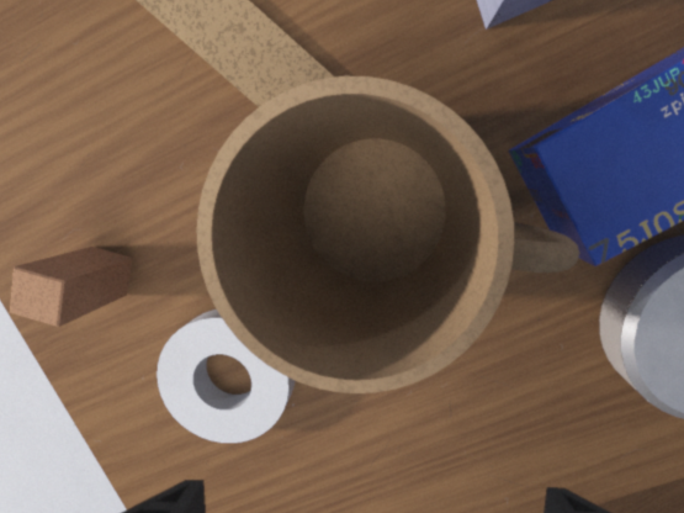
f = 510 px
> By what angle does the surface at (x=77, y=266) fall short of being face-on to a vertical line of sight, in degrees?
90 degrees.
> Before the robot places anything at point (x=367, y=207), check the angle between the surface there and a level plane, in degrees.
0 degrees.
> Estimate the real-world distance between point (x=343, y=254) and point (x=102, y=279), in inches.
4.7 in.
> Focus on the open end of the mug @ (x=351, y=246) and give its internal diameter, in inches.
3.3 in.
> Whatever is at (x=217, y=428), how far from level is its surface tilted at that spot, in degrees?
0 degrees.
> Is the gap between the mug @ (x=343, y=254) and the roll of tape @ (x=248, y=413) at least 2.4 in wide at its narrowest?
No.
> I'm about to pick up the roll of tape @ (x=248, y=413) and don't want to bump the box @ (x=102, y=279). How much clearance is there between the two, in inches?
1.4 in.
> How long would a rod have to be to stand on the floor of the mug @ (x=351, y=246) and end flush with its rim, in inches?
4.3 in.
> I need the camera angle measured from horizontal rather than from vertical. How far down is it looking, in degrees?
78 degrees.
